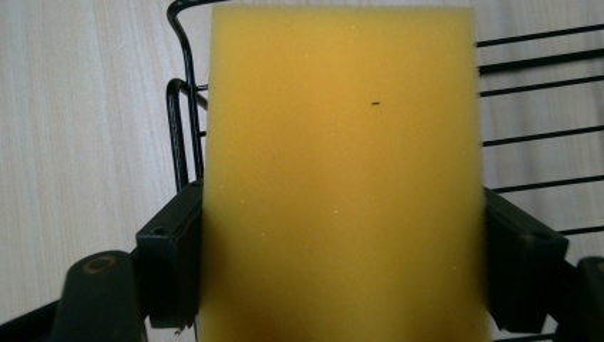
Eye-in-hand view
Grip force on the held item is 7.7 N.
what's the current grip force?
The grip force is 7.7 N.
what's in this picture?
A yellow sponge block sits between two black gripper fingers, with a black wire rack behind it on a light wood-look surface.
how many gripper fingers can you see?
two
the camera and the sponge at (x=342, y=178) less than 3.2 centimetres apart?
no
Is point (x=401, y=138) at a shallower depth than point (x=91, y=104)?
yes
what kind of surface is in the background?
light wood-grain surface
